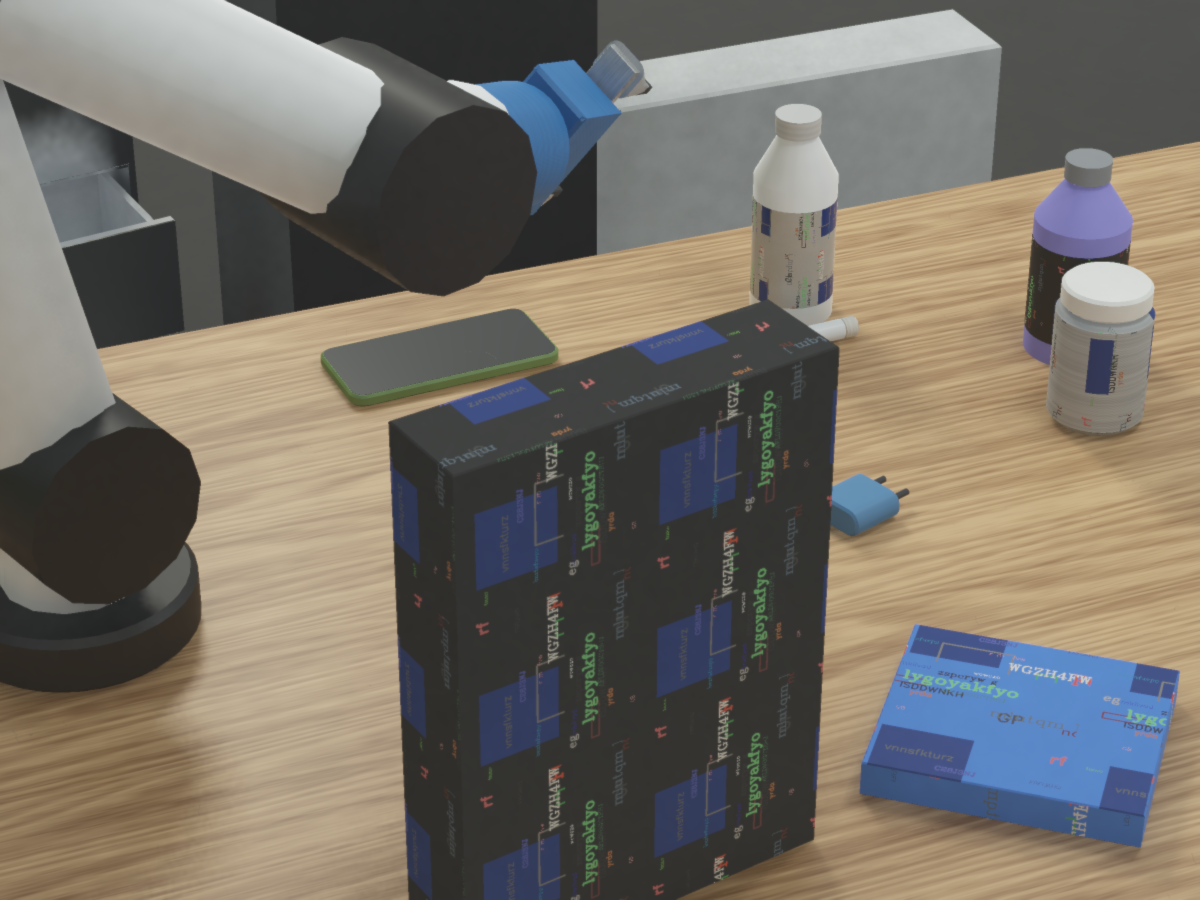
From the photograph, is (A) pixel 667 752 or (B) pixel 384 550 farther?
(B) pixel 384 550

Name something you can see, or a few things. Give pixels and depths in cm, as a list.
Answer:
- phone (438, 357): 186.3 cm

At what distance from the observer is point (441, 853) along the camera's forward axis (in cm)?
133.8

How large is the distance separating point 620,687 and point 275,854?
0.758 feet

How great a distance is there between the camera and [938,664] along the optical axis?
1.55 metres

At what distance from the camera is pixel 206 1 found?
1.43m

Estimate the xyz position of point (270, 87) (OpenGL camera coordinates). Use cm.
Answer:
(-16.5, 18.1, -143.4)

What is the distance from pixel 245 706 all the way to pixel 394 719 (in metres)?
0.08

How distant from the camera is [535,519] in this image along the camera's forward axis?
4.093 feet

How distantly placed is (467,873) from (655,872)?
0.380ft

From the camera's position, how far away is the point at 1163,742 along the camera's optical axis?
1.50m

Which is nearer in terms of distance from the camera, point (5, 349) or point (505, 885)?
point (505, 885)

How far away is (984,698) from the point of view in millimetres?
1524

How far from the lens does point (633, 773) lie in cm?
135.7

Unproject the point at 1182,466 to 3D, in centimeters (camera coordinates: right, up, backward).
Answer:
(35.8, -1.0, -176.5)

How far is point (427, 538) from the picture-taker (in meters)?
1.25

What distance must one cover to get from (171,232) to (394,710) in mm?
1617
